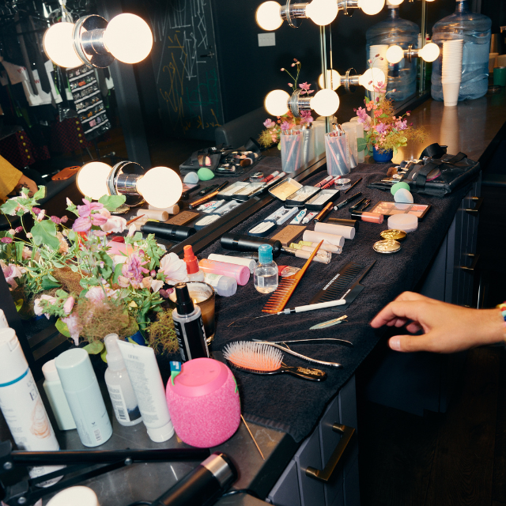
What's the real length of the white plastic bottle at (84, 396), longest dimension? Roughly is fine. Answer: Approximately 16 centimeters
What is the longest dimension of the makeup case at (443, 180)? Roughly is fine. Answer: Approximately 32 centimeters
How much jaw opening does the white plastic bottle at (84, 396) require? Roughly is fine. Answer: Approximately 5 centimeters
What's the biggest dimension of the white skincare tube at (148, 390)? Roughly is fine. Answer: Approximately 16 centimeters
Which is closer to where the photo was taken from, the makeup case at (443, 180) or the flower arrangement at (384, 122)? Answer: The makeup case
